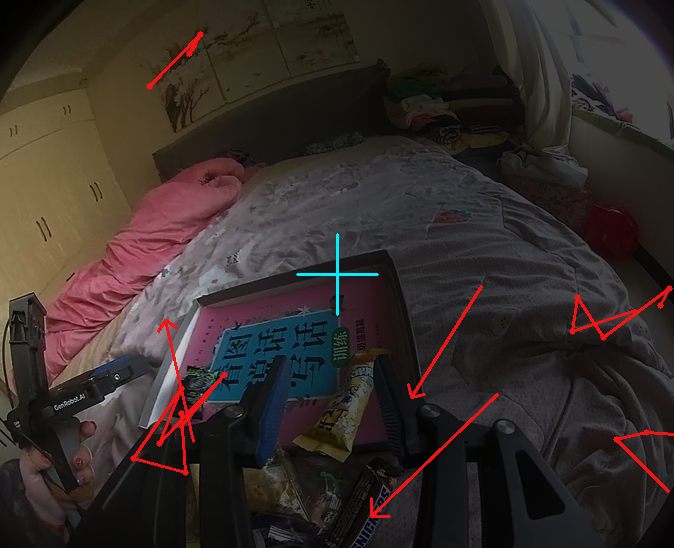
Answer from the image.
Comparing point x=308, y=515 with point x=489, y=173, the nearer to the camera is point x=308, y=515.
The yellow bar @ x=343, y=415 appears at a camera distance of 0.160 metres.
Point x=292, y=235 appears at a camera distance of 0.523 metres.
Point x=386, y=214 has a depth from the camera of 0.481 metres.
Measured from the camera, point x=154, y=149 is 1.753 metres away.
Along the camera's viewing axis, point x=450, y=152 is 1.233 metres out.
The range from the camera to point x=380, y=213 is 0.496 metres.
